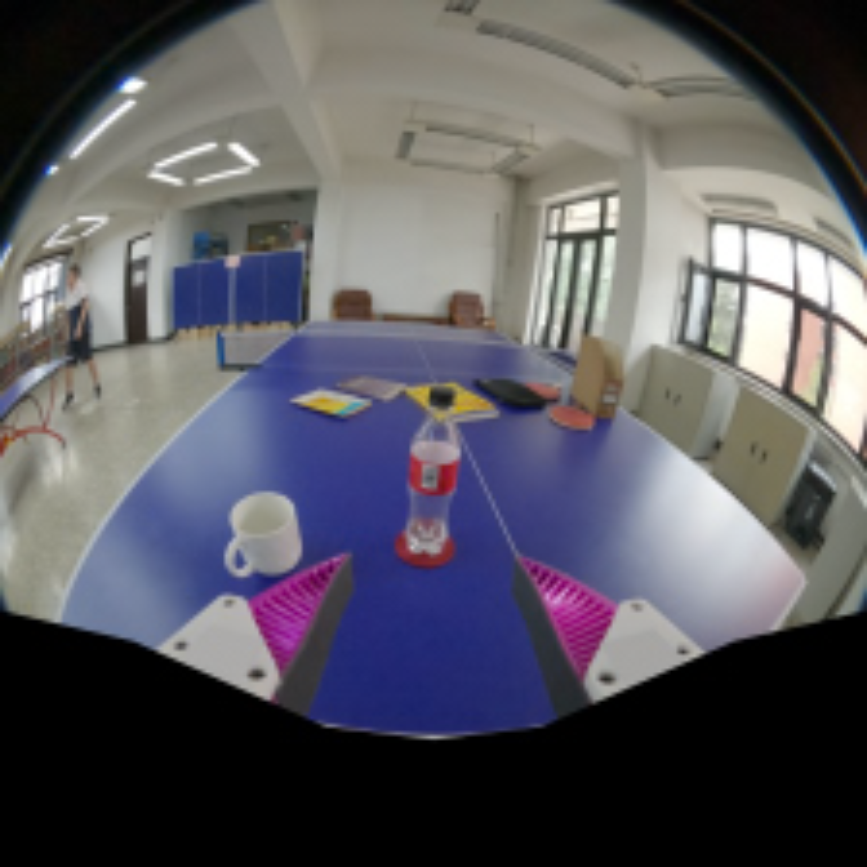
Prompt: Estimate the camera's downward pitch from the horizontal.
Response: Roughly 26°.

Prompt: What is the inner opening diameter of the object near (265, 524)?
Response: Roughly 84 mm.

